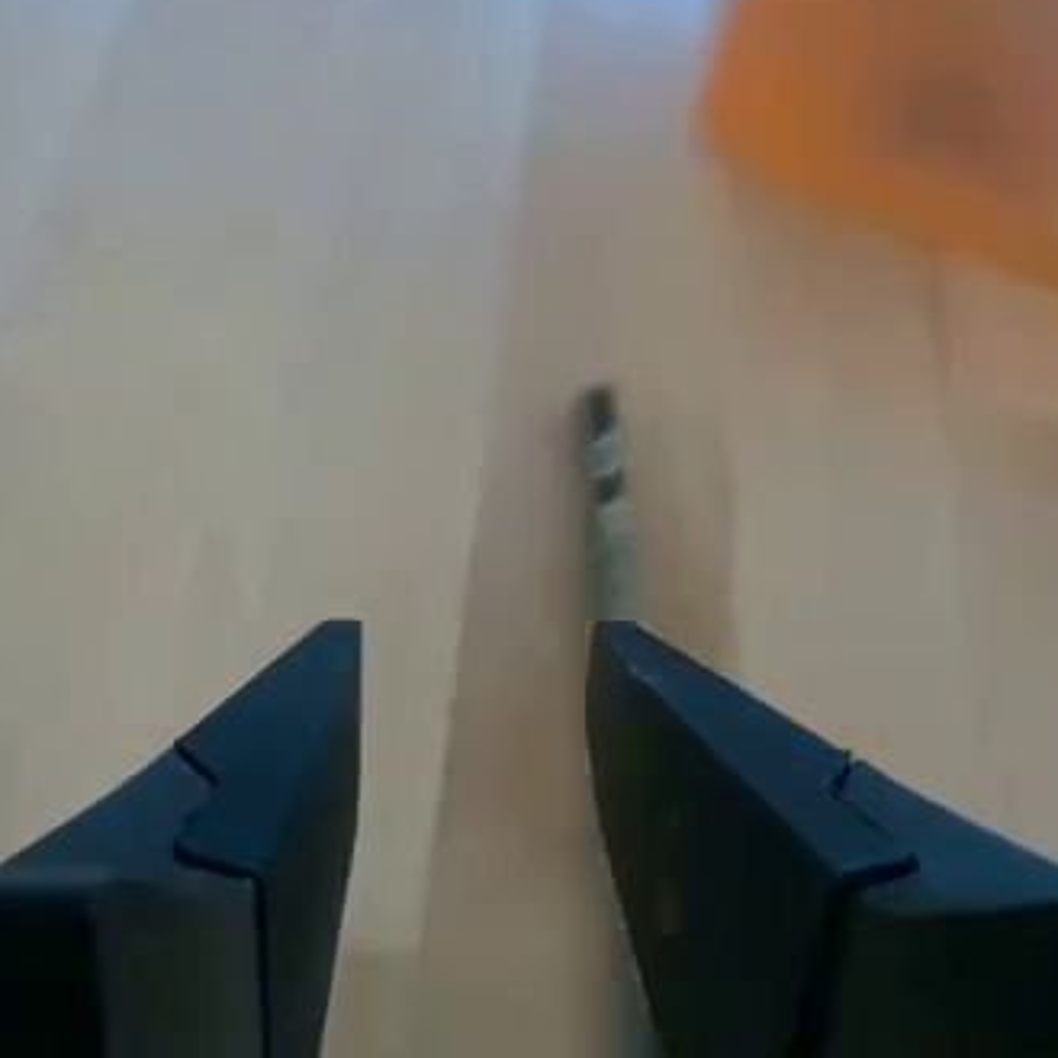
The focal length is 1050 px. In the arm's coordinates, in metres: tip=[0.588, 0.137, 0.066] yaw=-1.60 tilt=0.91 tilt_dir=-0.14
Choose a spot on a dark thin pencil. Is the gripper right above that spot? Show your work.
Dark thin pencil: at (612, 512)
Where the gripper would land: (408, 809)
Gap right in the picture ≈ 0.036 m
Gap up in the picture ≈ 0.053 m
Picture right, in the arm's axes = (cos(yaw), sin(yaw)) = (cos(-1.60), sin(-1.60)) = (-0.029, -1.000)
Picture up, in the arm's axes = (-sin(yaw), cos(yaw)) = (1.000, -0.029)
Move = gap right × picture right + gap up × picture up = 0.036 × (-0.029, -1.000) + 0.053 × (1.000, -0.029) = (0.052, -0.038) m
Goal = tip + move = (0.588, 0.137) + (0.052, -0.038) = (0.640, 0.099) m
Length of the move = √(0.052² + (-0.038)²) = 0.064 m
Lined up (within 0.02 m)? 0.064 ≥ 0.02, so no
